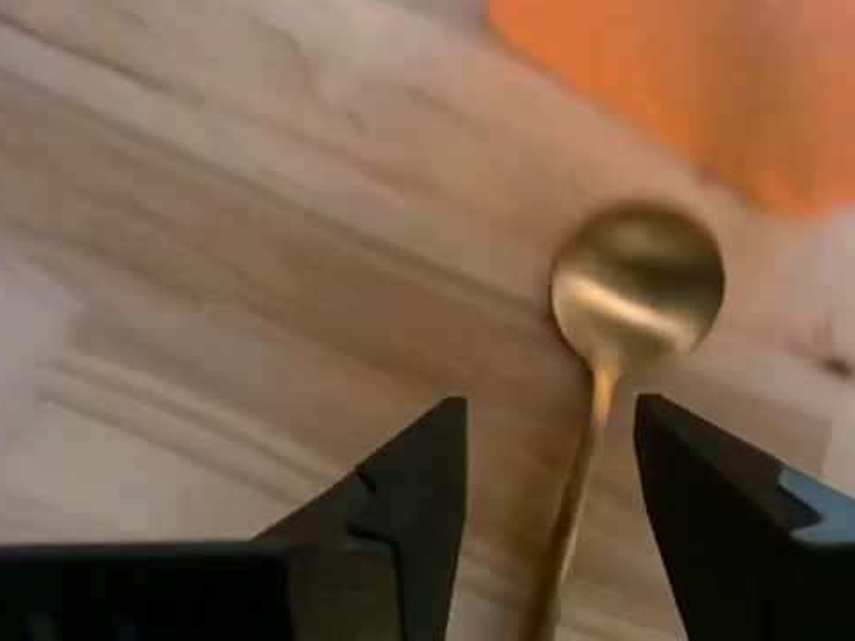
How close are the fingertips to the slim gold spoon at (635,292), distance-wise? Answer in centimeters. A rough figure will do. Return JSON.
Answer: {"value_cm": 5}
